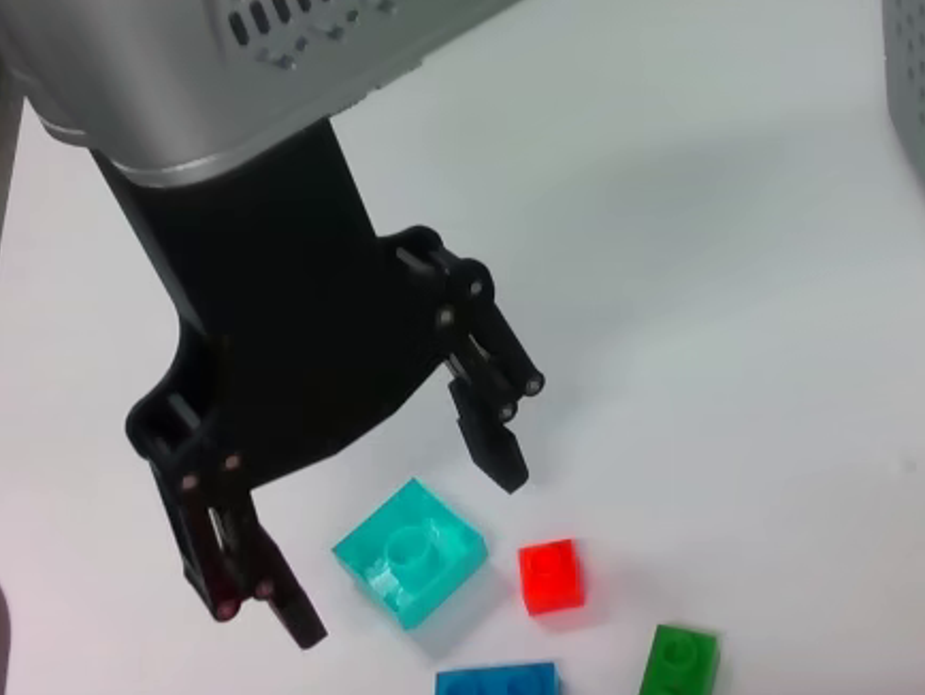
Query: How much is the width of the teal block @ column 410, row 555? Give it in cm. No need to be exact.
Result: Around 3 centimeters.
Query: I'm wondering whether the small red block @ column 553, row 576 is less wide than 3.1 centimeters.
Result: Yes.
Query: how far is the teal block @ column 410, row 555 from the small red block @ column 553, row 576 in real life
Give it in cm. No need to be exact.
Result: Around 4 centimeters.
